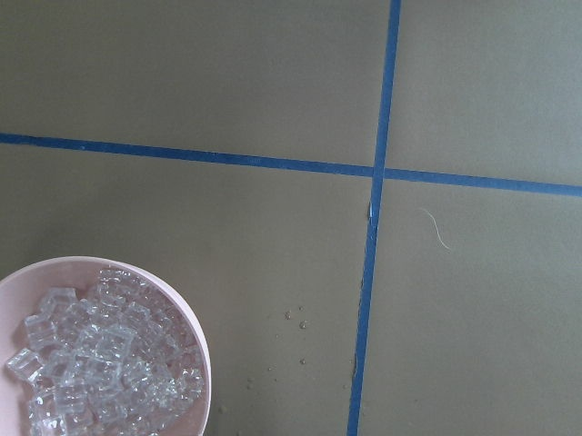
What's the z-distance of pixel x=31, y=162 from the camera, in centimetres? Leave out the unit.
41.3
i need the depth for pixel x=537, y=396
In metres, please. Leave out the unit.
0.421
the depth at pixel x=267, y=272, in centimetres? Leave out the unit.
41.7
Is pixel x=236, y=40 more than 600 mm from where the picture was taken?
Nope
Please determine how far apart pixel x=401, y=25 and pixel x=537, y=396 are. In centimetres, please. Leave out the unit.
39.4
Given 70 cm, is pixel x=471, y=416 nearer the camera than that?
Yep
